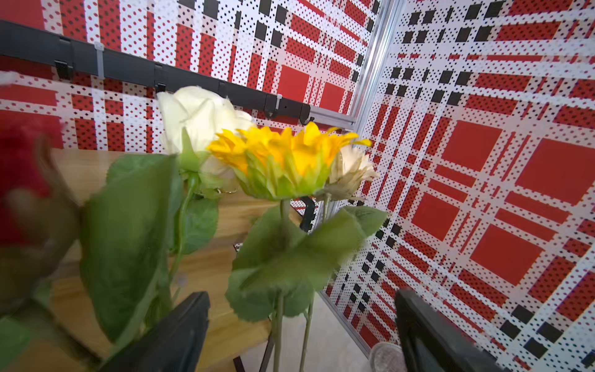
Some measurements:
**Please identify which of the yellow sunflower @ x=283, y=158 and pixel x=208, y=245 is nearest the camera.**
I'd say the yellow sunflower @ x=283, y=158.

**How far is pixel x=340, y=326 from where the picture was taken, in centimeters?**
Maybe 53.2 centimeters.

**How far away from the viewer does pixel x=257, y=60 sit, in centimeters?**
I'd estimate 36.7 centimeters.

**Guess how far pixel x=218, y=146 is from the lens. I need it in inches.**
Its depth is about 5.4 inches.

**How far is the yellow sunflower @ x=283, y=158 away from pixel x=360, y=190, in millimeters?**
480 millimeters

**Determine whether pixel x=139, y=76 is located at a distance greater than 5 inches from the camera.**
yep

